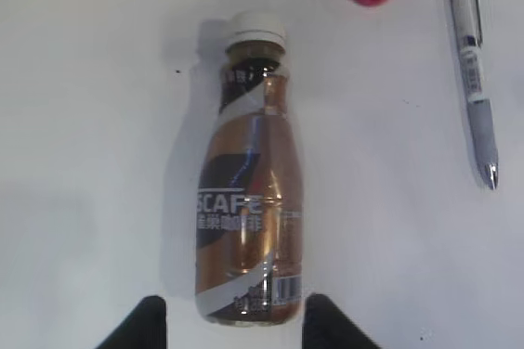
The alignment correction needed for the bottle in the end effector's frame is 0.009 m right and 0.000 m up.
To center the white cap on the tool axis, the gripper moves 0.009 m right and 0.076 m up.
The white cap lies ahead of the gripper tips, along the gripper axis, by 0.160 m.
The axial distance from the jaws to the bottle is 0.112 m.
